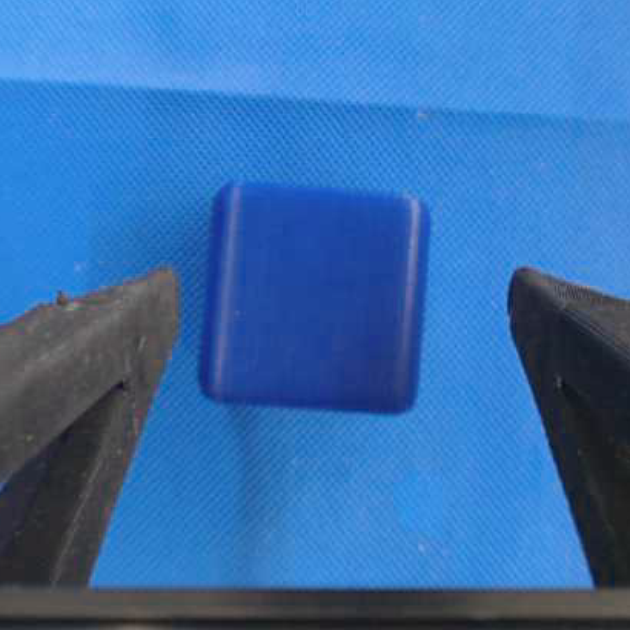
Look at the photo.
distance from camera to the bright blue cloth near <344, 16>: 8.9 inches.
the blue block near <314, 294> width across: 1.6 inches.
